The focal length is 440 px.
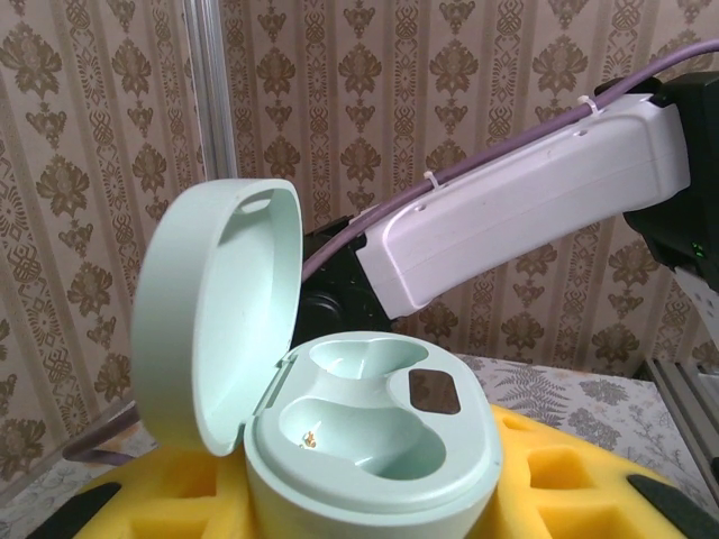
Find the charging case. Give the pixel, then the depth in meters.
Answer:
(371,438), 0.069 meters

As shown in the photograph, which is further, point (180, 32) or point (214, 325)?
point (180, 32)

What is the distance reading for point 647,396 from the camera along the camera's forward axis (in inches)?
23.56

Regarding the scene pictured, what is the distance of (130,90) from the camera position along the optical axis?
595mm

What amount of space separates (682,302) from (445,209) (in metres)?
0.593

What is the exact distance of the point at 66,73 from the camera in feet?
1.668

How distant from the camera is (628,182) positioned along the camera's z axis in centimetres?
22.9

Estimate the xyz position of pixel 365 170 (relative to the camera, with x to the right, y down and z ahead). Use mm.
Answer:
(4, -163, 712)

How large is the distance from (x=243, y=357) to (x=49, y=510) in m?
0.519

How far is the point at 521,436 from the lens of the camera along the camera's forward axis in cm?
7.1

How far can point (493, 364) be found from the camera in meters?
0.674

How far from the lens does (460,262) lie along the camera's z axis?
0.795 ft

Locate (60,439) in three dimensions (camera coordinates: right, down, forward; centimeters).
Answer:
(-38.2, 21.3, 54.5)

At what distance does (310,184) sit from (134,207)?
275 mm

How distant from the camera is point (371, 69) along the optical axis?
655mm

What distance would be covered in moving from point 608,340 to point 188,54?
810 mm

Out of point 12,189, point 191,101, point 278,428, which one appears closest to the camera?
point 278,428

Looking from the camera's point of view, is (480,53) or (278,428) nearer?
(278,428)
